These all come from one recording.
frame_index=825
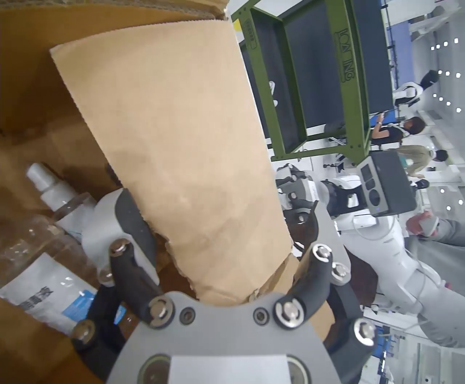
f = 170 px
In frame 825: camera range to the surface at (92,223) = 8 centimeters
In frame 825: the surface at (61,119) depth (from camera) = 17 centimeters
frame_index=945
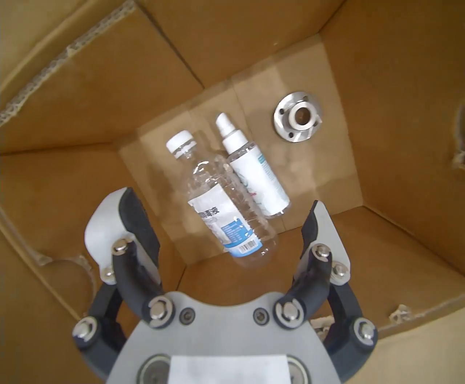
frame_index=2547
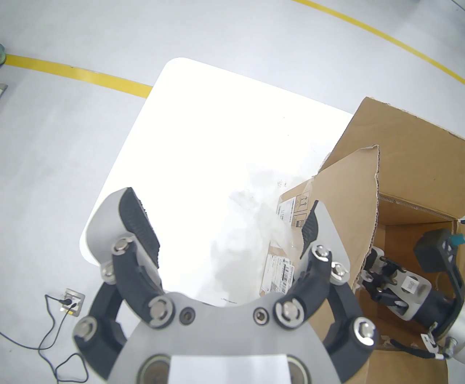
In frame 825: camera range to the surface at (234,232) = 15 centimeters
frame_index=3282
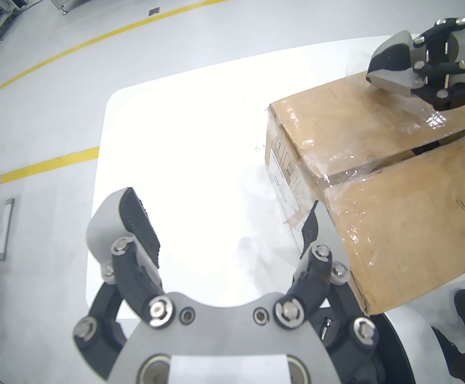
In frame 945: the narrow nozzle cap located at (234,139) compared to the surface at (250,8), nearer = the surface at (250,8)
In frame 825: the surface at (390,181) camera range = 18 centimeters
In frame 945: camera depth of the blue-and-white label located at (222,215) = 19 centimeters
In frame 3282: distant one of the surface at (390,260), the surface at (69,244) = the surface at (69,244)
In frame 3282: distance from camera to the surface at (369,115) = 18 centimeters
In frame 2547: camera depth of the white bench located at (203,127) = 45 centimeters
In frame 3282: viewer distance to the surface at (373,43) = 40 centimeters
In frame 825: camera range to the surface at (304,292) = 7 centimeters
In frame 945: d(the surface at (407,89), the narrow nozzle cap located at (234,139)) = 15 centimeters
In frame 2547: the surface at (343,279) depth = 8 centimeters
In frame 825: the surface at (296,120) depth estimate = 104 centimeters
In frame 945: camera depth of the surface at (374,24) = 11 centimeters
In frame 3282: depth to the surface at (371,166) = 17 centimeters
